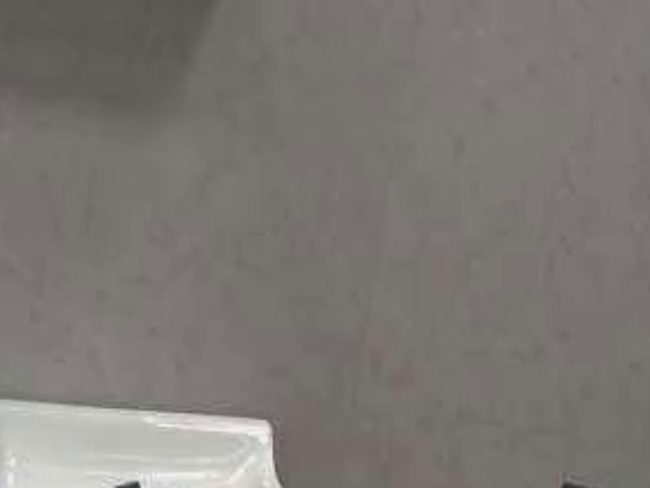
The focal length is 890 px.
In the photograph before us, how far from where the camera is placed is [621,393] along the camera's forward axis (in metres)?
0.87

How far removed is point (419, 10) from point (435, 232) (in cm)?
19.3

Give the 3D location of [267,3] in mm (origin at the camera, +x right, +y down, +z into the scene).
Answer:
(-47, -196, 740)

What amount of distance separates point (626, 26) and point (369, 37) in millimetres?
244

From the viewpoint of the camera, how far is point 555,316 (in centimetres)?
84.5

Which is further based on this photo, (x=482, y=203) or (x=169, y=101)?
(x=482, y=203)

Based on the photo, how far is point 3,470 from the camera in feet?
2.28

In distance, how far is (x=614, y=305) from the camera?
33.85 inches

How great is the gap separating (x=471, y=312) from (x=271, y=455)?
0.750 feet

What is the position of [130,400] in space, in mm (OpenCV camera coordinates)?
(-166, 135, 754)

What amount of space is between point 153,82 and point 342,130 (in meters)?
0.16

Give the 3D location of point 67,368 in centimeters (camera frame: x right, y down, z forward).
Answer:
(-21.6, 10.5, 73.7)

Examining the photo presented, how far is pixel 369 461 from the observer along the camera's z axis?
2.683 feet

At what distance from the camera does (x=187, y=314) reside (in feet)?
2.48

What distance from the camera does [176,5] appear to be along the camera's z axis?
722 millimetres

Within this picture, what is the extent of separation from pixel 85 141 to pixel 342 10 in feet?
0.78

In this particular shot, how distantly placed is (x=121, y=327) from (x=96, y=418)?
78 millimetres

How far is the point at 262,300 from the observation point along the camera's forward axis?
772mm

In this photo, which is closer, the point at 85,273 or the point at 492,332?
the point at 85,273

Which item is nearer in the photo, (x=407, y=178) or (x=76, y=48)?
(x=76, y=48)

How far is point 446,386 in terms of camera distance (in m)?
0.83
